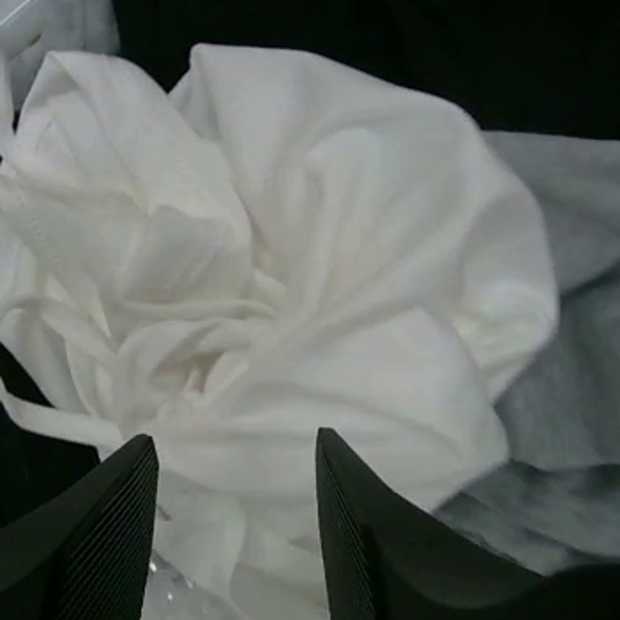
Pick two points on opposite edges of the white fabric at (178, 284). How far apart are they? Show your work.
Real size ≈ 13.4 cm
Endpoints: (43, 433), (368, 78)
Apparent size = √((368 - 43)² + (433 - 78)²) = 481 px
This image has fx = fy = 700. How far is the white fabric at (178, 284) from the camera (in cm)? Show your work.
Distance = focal length · real size / apparent size = 700 · 13.4 / 481 = 19.5 cm
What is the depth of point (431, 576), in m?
0.074
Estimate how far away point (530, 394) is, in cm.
22.4
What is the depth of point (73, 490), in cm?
11.3
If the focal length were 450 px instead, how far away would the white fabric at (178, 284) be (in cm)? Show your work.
Distance = focal length · real size / apparent size = 450 · 13.4 / 481 = 12.5 cm
